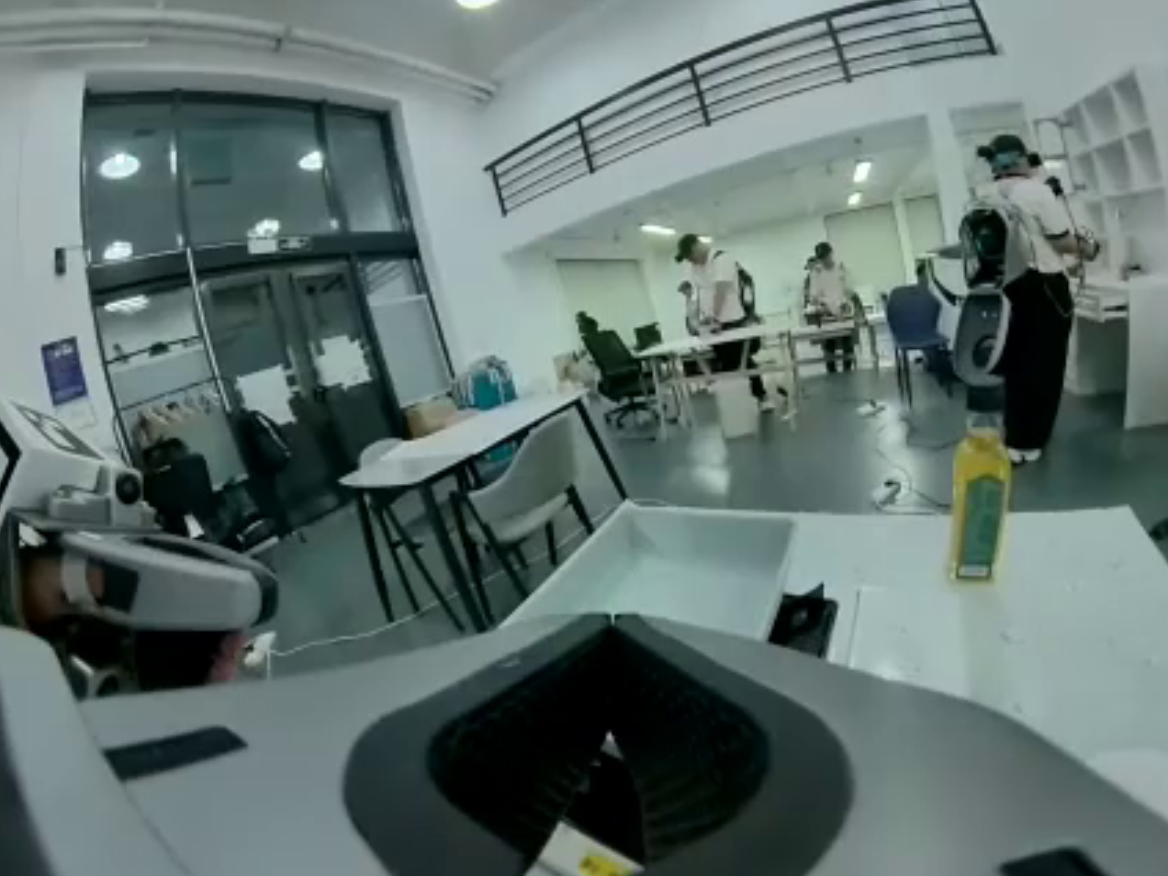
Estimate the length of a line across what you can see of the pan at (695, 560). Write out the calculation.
True size ≈ 17.9 cm
Edge pixels: (565, 559), (785, 577)
Size in the image = √((785 − 565)² + (577 − 559)²) = 221 px
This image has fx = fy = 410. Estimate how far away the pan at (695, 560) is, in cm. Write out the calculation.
Depth = focal length × true size / size in the image = 410 × 17.9 / 221 = 33.2 cm
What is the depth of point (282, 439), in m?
3.252
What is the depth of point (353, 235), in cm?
408.1
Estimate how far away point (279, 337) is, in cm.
343.1
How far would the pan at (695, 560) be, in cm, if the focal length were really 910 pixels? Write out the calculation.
Depth = focal length × true size / size in the image = 910 × 17.9 / 221 = 73.7 cm
